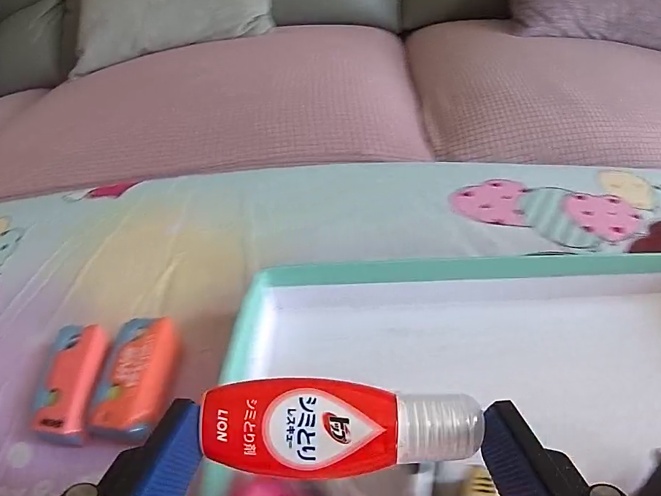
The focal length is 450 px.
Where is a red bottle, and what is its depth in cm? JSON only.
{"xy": [303, 429], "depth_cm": 10.7}
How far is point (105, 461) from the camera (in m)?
0.196
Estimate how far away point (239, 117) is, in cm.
45.6
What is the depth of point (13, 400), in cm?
22.0
